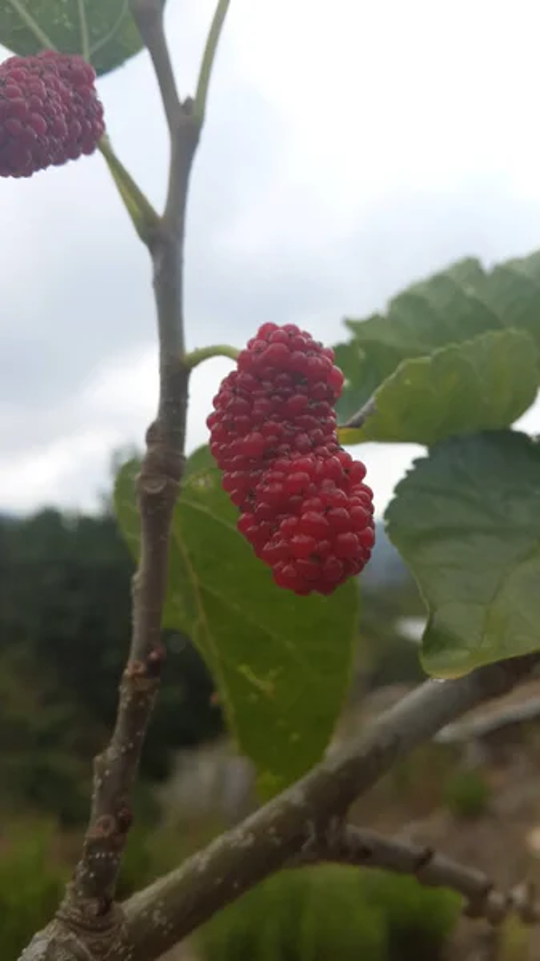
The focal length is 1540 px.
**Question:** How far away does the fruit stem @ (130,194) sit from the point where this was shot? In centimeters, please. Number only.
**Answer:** 19.8

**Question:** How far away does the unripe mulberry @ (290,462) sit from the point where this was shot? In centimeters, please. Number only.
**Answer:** 16.6

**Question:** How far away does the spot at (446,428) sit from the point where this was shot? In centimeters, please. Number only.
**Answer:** 21.8

